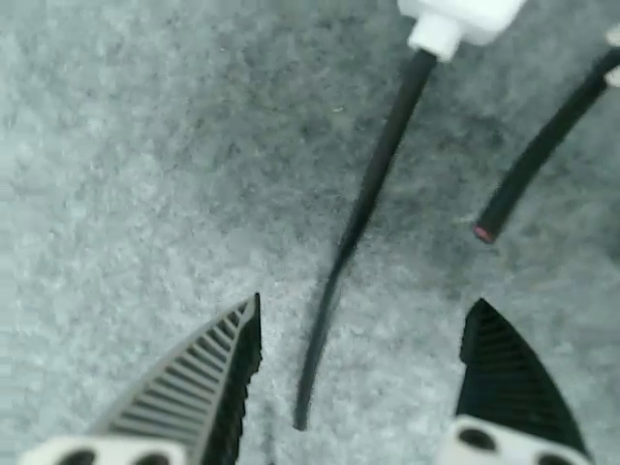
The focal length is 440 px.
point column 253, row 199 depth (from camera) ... 14.4 centimeters.
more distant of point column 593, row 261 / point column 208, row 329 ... Point column 593, row 261.
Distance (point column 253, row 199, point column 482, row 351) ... 8.2 centimeters.
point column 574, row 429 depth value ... 7.7 centimeters.
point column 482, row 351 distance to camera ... 10.1 centimeters.
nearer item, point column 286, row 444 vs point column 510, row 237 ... Point column 510, row 237.
